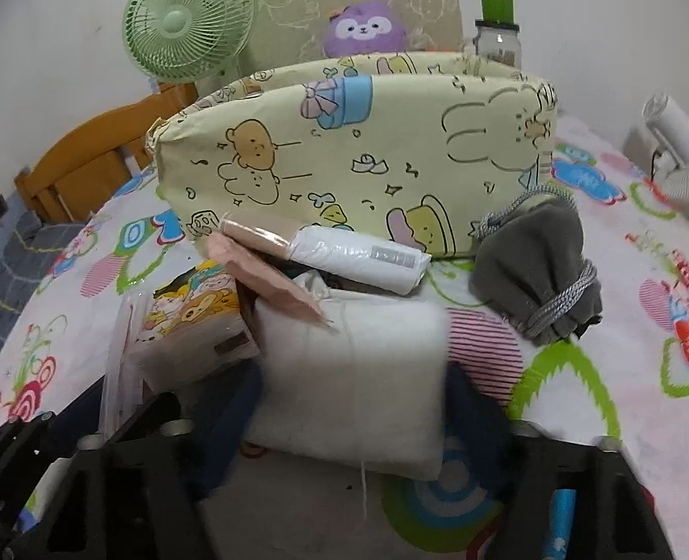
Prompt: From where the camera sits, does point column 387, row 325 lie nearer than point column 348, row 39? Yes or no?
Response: Yes.

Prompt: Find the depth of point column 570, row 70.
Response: Maybe 42.1 centimeters.

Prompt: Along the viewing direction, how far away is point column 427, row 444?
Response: Somewhere near 9.3 centimeters.

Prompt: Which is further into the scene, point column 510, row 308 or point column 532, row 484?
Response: Point column 510, row 308 is farther.

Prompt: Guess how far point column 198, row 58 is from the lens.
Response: It's 33.6 centimeters away.

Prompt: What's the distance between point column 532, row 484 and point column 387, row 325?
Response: It's about 7.9 centimeters.

